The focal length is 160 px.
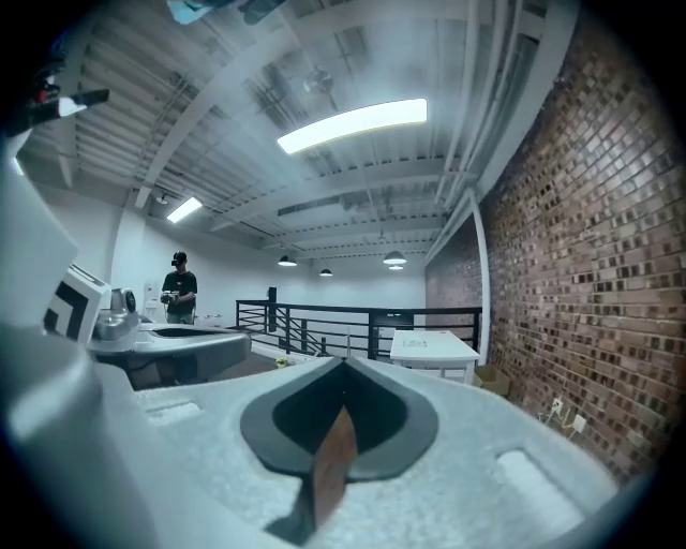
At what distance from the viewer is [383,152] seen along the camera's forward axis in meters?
1.857

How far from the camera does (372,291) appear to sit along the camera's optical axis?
6.672m

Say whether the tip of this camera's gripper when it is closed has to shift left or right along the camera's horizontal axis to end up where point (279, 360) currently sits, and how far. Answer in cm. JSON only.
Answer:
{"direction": "left", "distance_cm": 101.2}

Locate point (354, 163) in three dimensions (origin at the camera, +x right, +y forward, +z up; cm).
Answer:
(13.0, 208.9, 167.0)

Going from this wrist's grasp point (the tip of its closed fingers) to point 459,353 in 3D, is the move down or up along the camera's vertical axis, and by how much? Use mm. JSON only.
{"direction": "down", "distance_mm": 456}

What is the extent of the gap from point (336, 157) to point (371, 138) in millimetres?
556

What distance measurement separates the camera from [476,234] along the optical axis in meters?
2.013

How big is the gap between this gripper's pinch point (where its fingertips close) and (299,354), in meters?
2.917

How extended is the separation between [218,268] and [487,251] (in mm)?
5771

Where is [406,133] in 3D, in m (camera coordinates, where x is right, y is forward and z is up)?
(0.736, 1.502, 1.731)

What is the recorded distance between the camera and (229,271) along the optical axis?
4.169 metres

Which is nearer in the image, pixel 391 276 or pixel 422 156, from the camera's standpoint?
pixel 422 156

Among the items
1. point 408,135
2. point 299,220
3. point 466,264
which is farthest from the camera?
point 299,220

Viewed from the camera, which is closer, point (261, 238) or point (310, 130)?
point (310, 130)

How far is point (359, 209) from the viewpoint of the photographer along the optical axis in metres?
2.875

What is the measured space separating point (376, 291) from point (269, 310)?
420.3 cm

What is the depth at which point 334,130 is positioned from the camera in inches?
39.32

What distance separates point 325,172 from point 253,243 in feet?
12.503

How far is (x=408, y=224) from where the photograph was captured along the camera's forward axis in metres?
3.745

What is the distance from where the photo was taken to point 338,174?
2.261 meters

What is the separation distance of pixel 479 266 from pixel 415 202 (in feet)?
4.952

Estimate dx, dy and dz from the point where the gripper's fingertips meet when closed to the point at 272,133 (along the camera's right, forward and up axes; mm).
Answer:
(-860, 1362, 1778)

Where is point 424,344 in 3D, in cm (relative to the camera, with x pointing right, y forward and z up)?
(63.2, 116.5, -53.3)

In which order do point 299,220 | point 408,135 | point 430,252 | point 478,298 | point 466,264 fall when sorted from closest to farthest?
point 408,135 < point 478,298 < point 466,264 < point 299,220 < point 430,252

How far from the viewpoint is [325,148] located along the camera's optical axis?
5.904ft

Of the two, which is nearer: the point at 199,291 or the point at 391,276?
the point at 199,291

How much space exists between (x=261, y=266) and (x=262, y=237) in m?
0.995
